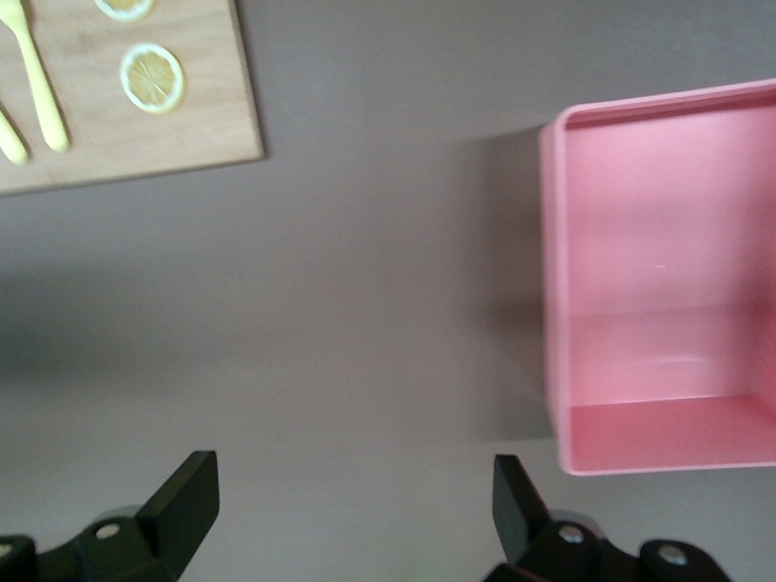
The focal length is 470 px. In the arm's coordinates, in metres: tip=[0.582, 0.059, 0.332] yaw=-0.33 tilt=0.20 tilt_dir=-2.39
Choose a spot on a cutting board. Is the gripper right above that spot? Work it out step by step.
Cutting board: pixel (119, 140)
Going straight down, the gripper lands at: (407, 257)
Gap right in the picture ≈ -0.281 m
Gap up in the picture ≈ 0.119 m
Picture right, in the arm's axes = (cos(yaw), sin(yaw)) = (cos(-0.33), sin(-0.33)) = (0.946, -0.324)
Picture up, in the arm's axes = (-sin(yaw), cos(yaw)) = (0.324, 0.946)
Move = gap right × picture right + gap up × picture up = -0.281 × (0.946, -0.324) + 0.119 × (0.324, 0.946) = (-0.227, 0.204) m
New position = tip + move = (0.582, 0.059) + (-0.227, 0.204) = (0.355, 0.263) m
Distance to move = √((-0.227)² + 0.204²) = 0.305 m
Lined up (within 0.02 m)? 0.305 ≥ 0.02, so no
